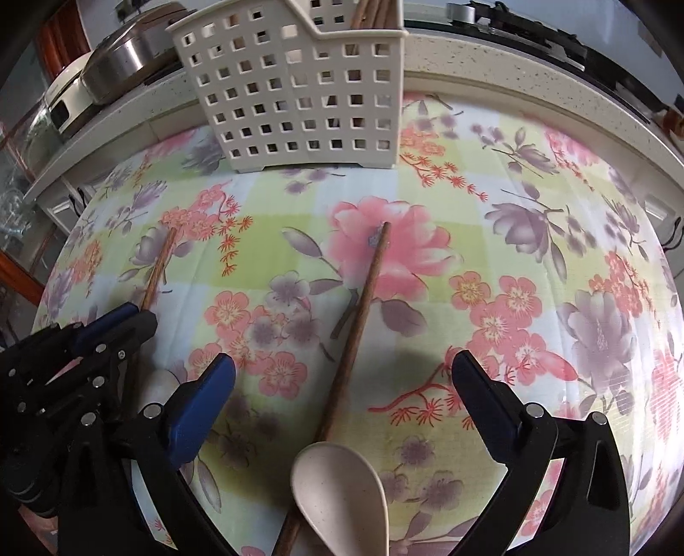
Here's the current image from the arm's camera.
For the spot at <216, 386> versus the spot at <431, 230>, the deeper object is the spot at <431, 230>.
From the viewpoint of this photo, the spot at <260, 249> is 16.1 centimeters away.
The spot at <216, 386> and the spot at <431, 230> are 14.4 centimeters apart.
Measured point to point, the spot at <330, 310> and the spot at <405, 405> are 6.1 centimeters apart.
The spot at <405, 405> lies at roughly 11.0 centimeters from the camera.
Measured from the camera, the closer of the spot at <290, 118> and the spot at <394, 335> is the spot at <394, 335>.
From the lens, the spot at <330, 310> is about 13.7 centimeters away.
